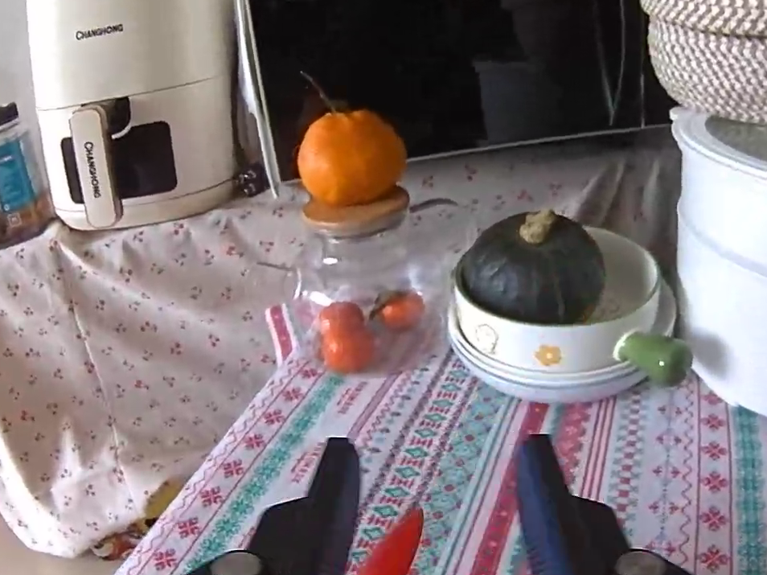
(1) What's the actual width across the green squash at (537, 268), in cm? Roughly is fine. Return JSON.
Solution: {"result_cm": 10}
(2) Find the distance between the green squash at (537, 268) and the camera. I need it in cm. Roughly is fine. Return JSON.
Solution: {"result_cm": 40}
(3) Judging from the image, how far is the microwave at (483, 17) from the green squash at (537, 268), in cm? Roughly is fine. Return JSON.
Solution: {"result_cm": 27}
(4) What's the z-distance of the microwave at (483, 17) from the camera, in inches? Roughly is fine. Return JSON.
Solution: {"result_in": 20}
